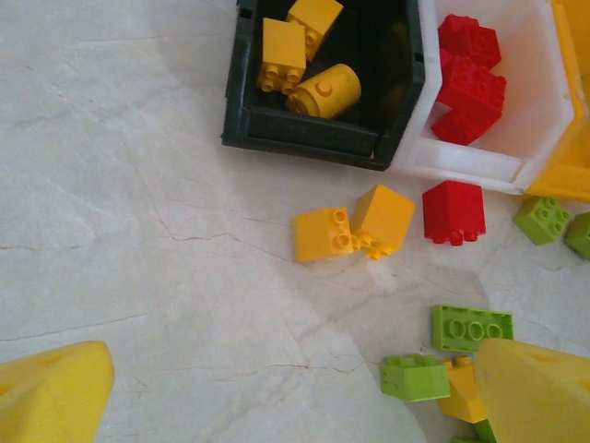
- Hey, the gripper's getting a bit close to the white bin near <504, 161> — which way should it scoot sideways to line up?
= right
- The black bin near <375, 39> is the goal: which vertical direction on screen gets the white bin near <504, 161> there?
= up
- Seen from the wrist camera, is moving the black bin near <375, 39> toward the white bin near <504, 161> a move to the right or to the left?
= right
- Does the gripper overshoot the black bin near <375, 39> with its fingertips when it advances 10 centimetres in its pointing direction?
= No.
